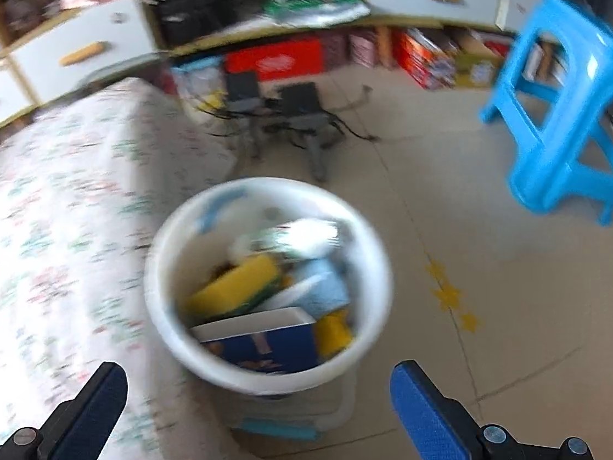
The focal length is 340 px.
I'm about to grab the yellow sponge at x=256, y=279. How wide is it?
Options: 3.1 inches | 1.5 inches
1.5 inches
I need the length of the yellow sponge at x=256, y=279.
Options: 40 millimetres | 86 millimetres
86 millimetres
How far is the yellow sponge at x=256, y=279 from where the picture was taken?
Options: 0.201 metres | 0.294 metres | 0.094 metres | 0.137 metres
0.294 metres
